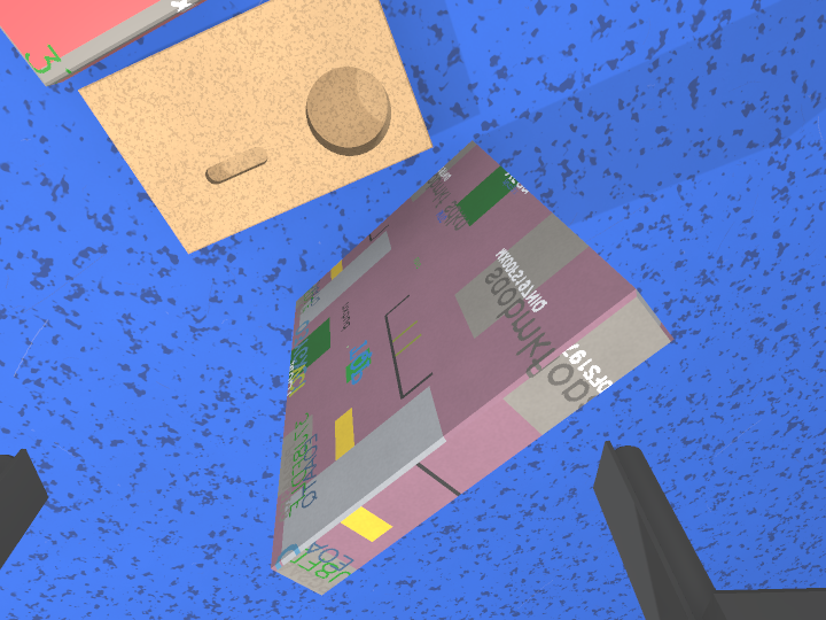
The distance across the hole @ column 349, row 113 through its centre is 0.03 meters.
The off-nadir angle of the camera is 30 degrees.
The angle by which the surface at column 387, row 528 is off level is 0 degrees.
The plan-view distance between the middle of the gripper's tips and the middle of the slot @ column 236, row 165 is 0.03 meters.
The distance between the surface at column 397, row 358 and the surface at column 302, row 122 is 0.09 meters.
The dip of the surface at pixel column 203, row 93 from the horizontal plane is 0 degrees.
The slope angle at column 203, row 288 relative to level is 0 degrees.
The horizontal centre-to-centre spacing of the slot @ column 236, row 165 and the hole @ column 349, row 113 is 0.04 meters.
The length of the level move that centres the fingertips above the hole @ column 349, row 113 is 0.03 meters.
